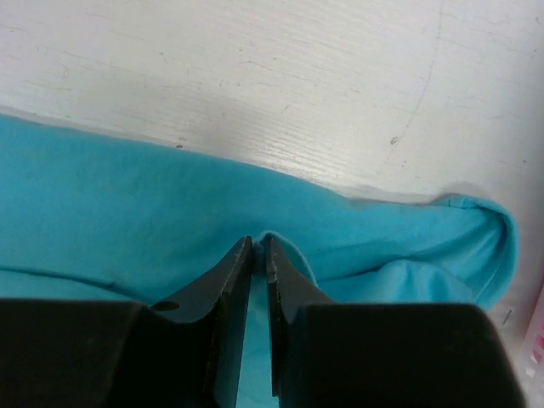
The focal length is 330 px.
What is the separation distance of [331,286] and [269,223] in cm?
5.4

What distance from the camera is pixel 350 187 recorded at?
19.7cm

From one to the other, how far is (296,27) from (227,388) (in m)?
0.172

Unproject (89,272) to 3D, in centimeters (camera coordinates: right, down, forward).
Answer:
(-9.7, 3.4, 17.6)

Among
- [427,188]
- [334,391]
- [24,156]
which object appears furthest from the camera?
[427,188]

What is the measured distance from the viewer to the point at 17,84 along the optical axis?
0.163 meters

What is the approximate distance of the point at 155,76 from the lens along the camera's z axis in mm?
171

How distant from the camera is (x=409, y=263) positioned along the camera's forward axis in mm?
192

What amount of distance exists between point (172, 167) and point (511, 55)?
0.209 meters

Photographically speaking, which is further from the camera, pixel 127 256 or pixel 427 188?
pixel 427 188

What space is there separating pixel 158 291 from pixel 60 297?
0.049 m

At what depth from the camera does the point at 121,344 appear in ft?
0.107

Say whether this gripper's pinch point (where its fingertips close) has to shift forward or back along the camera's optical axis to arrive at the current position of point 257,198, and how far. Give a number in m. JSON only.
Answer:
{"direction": "forward", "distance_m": 0.033}

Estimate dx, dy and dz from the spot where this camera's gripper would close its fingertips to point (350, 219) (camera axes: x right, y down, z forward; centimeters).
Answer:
(5.0, -1.1, 3.6)

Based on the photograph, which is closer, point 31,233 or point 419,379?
point 419,379

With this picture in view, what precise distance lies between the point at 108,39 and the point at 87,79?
0.023 meters

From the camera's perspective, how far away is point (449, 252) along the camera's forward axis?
19.4 cm

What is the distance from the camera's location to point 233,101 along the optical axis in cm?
17.9

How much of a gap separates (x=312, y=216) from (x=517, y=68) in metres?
0.155

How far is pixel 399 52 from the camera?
0.616ft

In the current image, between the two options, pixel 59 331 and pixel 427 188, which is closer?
pixel 59 331

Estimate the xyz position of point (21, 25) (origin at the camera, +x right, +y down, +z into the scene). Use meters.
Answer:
(-0.121, -0.088, 0.159)

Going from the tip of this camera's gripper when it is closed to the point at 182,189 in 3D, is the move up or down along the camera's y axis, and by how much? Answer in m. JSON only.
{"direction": "up", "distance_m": 0.027}

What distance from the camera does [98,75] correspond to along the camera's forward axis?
16.7cm

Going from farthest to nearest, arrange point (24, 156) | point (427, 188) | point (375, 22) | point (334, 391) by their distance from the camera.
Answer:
point (427, 188), point (375, 22), point (24, 156), point (334, 391)

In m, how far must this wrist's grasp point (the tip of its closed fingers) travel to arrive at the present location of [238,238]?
0.037

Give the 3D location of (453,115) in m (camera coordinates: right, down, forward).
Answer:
(0.109, -0.057, 0.199)
